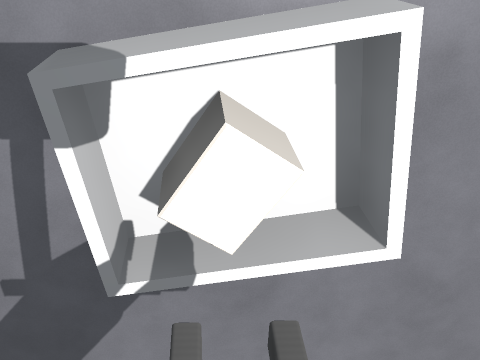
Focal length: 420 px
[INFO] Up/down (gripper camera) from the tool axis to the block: up
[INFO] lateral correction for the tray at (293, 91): right
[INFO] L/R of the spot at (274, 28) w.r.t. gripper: right
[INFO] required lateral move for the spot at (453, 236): right
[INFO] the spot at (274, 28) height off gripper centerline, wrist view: 67 millimeters up
